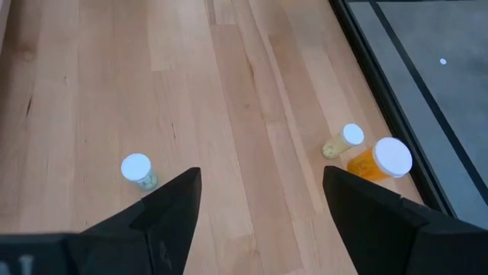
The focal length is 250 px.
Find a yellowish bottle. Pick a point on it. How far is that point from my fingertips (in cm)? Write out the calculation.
Where the fingertips would meet: at (268, 178), depth: about 10.9 cm
Yellowish bottle: at (349, 137), depth: about 28.7 cm
Ahead = object depth - fingertip depth = 28.7 - 10.9 = 17.8 cm
Right of the fingertips: about 11.3 cm
Down from the fingertips: about -1.7 cm
Total distance = sqrt(ahead^2 + right^2 + down^2) = sqrt(17.8^2 + 11.3^2 + (-1.7)^2) = 21.2 cm
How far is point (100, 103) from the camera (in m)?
0.32
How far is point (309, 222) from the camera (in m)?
0.30
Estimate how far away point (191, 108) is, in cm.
33.5
